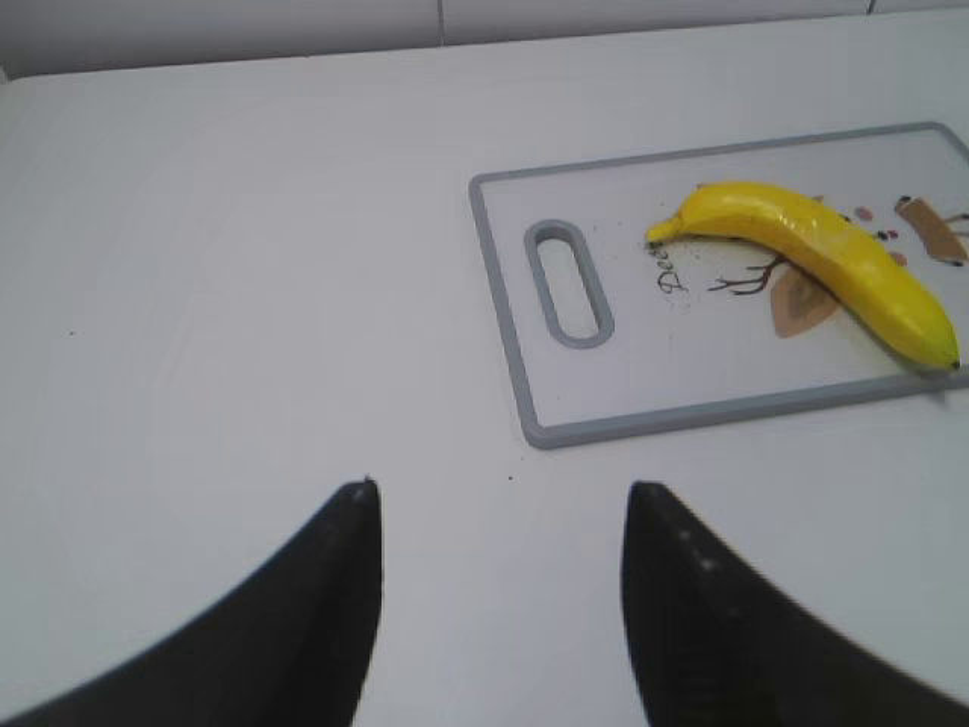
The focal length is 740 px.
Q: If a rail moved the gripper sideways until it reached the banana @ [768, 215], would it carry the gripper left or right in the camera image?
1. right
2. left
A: 1
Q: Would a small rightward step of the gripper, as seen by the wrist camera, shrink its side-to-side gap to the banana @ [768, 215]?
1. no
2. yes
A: 2
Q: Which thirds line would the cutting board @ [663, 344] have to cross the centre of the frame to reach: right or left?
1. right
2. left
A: 2
